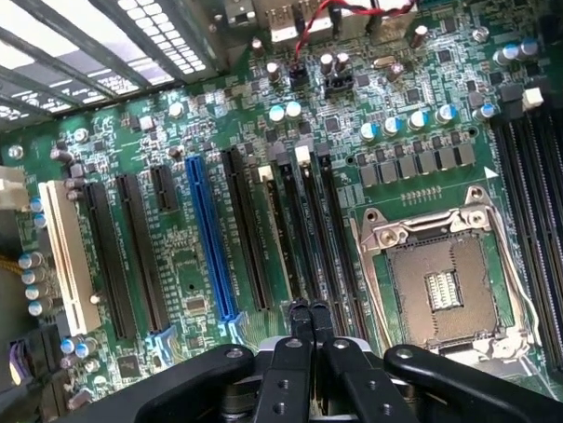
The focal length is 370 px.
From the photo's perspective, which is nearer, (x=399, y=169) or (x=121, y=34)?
(x=121, y=34)

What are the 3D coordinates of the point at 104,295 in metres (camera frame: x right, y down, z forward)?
(-0.099, 0.047, 0.204)

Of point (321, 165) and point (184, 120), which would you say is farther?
point (184, 120)

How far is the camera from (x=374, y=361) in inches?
4.25

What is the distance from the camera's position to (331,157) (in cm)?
20.1

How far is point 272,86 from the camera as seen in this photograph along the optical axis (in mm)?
203

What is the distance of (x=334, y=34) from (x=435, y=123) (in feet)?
0.237

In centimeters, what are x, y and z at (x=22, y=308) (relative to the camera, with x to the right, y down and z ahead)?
(-15.0, 5.7, 21.0)

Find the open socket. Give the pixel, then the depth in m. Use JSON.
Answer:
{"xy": [445, 282], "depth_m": 0.195}

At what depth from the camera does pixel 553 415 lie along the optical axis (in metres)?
0.075

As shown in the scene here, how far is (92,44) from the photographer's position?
14.8 cm

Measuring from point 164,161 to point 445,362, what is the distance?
0.171 m

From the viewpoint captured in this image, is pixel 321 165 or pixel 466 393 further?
pixel 321 165

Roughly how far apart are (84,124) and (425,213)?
20.0 cm

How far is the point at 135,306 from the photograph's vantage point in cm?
20.9

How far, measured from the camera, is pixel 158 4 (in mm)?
131

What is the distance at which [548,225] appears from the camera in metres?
0.188

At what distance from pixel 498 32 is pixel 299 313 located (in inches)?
7.13
